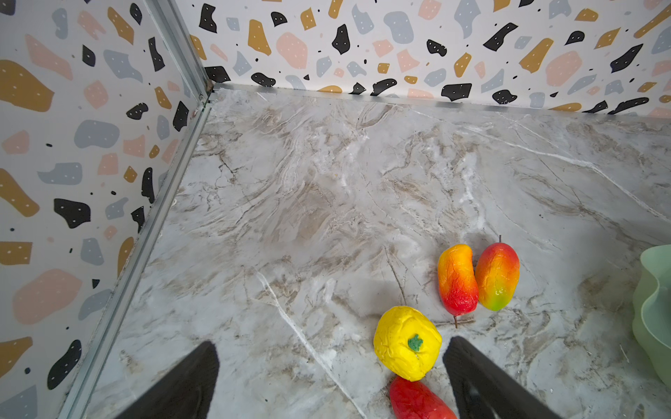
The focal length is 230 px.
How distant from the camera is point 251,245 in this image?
1.099ft

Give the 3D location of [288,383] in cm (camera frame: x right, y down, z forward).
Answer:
(-4.9, 17.3, 26.7)

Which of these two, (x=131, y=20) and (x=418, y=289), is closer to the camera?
(x=418, y=289)

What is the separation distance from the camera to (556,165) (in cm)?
40.9

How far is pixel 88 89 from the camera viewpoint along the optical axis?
11.86 inches

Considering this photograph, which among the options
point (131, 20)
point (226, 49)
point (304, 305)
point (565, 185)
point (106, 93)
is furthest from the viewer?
point (226, 49)

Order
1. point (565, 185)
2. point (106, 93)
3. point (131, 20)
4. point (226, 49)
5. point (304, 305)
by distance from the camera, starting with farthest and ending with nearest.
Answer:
point (226, 49), point (565, 185), point (131, 20), point (106, 93), point (304, 305)

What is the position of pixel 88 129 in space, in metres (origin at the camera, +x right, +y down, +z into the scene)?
(-0.313, -0.110, 0.304)

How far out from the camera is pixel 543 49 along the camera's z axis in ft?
1.35

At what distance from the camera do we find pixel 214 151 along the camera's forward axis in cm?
40.5

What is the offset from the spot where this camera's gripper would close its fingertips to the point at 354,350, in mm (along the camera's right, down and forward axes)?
(28, 95, 189)

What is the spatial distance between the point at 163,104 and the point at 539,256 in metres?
0.65

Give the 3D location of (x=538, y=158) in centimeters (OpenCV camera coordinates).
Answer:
(36.4, -10.2, 41.5)

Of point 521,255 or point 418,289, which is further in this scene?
point 521,255

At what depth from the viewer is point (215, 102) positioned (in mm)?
459

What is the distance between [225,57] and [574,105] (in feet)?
2.35

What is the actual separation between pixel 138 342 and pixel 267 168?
0.27m

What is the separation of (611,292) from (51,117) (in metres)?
0.73

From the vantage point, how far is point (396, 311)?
258 millimetres

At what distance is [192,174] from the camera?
384mm

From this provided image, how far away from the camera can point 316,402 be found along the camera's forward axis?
0.26 m

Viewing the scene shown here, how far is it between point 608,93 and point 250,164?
698mm

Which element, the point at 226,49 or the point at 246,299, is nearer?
the point at 246,299

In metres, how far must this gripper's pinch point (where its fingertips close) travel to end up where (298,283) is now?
0.23

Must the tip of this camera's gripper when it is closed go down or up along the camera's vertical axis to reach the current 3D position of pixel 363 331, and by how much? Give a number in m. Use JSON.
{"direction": "down", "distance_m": 0.078}

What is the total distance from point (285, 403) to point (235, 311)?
4.49 inches

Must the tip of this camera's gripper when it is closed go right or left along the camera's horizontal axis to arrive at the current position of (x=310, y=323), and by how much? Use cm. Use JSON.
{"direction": "left", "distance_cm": 2.6}
